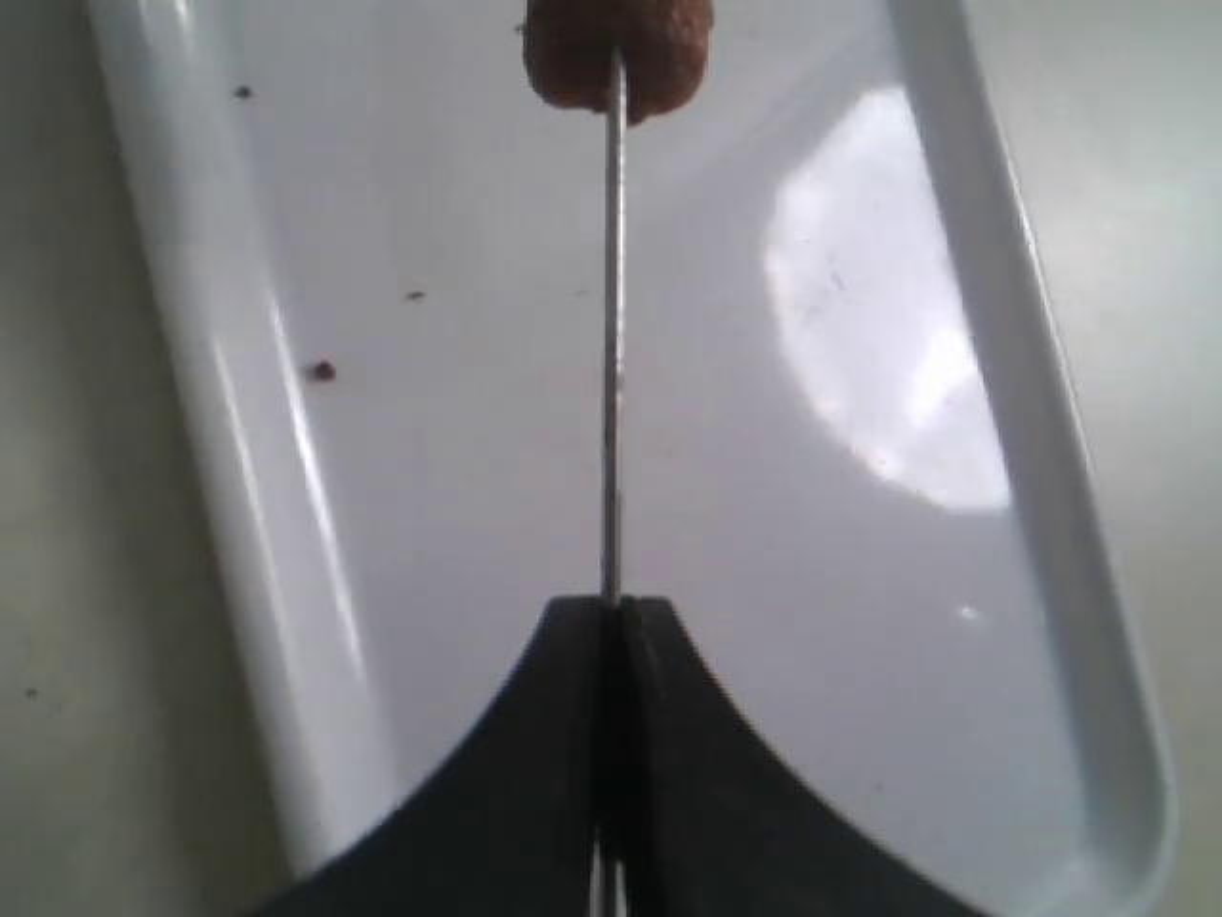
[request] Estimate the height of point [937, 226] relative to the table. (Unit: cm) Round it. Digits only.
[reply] 0
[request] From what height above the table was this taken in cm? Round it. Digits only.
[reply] 16
